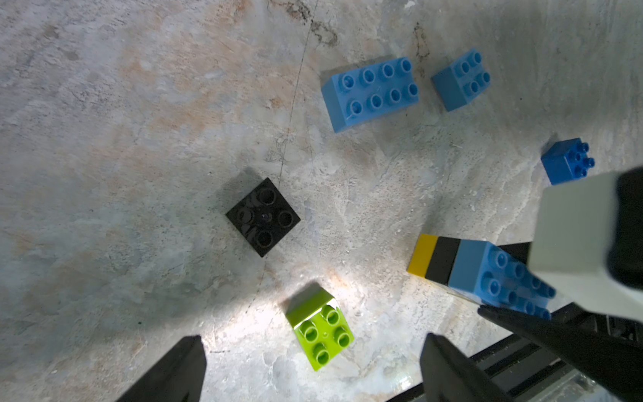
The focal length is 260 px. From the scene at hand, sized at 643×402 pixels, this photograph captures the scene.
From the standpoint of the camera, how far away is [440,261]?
0.626 ft

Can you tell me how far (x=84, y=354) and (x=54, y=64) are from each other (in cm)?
14.5

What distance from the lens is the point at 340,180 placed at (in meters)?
0.188

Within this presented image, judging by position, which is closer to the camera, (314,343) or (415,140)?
(314,343)

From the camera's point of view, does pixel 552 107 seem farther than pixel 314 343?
Yes

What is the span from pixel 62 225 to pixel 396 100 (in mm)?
208

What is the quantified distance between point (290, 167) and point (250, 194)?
1.53 inches

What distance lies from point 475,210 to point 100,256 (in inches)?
10.92

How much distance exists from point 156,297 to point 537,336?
217 mm

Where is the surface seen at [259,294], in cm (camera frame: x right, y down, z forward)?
(-4.1, 5.7, 16.5)

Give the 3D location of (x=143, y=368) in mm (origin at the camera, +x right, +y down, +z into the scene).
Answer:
(-101, 89, 141)

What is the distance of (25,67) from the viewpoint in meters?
0.125

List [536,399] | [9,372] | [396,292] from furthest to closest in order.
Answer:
1. [536,399]
2. [396,292]
3. [9,372]

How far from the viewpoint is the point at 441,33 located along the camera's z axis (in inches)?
8.90

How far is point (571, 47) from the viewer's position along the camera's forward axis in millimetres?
293

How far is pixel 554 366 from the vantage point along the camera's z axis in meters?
0.270

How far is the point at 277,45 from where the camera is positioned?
17.3 cm

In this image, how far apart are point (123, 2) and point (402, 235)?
229mm

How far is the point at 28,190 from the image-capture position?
0.124m

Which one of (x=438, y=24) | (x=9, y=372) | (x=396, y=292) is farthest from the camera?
(x=438, y=24)

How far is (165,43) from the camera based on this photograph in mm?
149

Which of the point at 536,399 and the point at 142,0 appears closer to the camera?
the point at 142,0

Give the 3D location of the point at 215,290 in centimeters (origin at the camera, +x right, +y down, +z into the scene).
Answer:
(-6.5, 5.2, 15.6)
